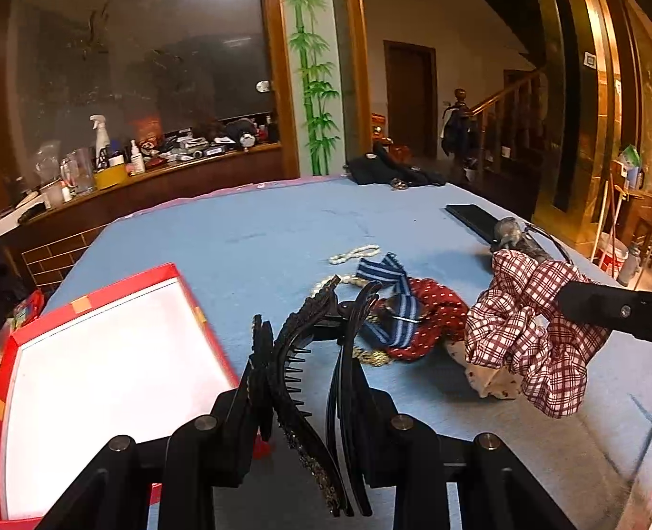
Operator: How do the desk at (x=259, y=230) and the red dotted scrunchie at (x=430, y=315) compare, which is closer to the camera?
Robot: red dotted scrunchie
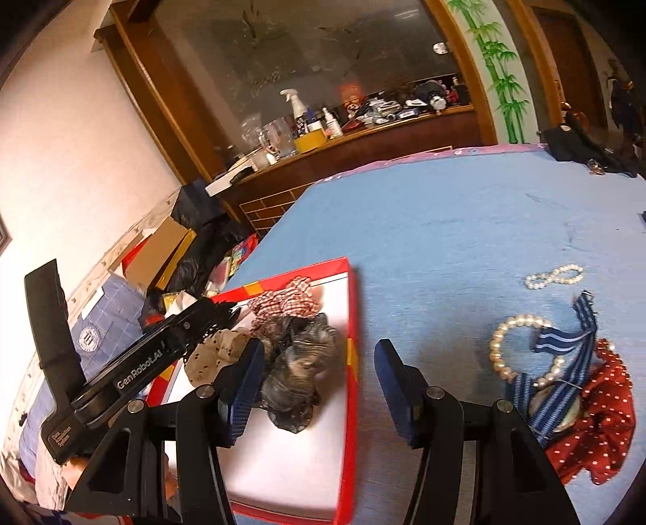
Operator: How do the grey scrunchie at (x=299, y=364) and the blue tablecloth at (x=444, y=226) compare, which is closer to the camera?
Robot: grey scrunchie
